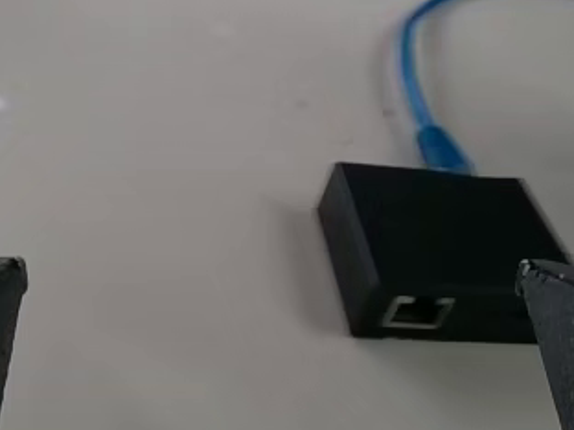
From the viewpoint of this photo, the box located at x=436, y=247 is 17.5 centimeters away.
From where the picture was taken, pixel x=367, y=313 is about 16.7 centimeters away.
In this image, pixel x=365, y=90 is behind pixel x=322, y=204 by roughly 5.5 centimeters.
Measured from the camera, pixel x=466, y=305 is 17.0 centimeters away.
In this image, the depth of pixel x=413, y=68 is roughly 27.1 centimeters.
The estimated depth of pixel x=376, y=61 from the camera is 27.0 centimeters.
